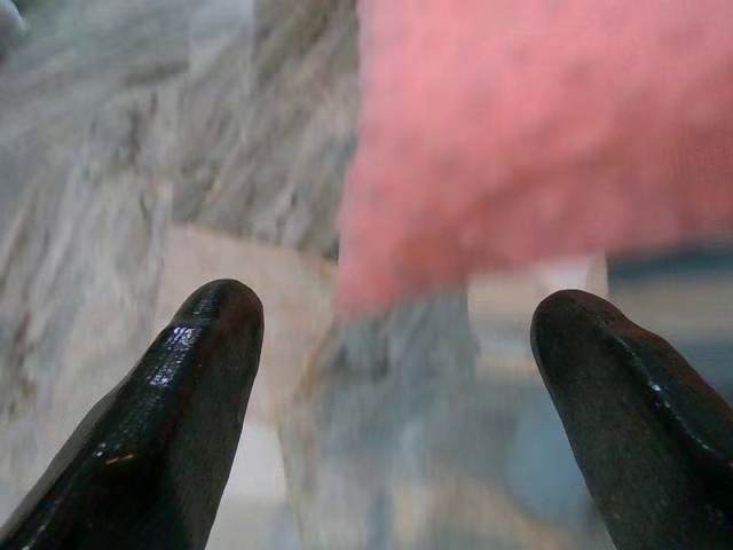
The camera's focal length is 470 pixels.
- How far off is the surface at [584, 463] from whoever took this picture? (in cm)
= 8.2
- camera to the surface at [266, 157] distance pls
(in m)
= 0.756
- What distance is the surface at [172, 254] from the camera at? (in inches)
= 27.0
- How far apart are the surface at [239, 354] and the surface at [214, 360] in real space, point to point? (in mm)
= 13
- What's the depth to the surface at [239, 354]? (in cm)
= 8.6
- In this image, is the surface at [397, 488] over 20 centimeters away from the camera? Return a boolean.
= true
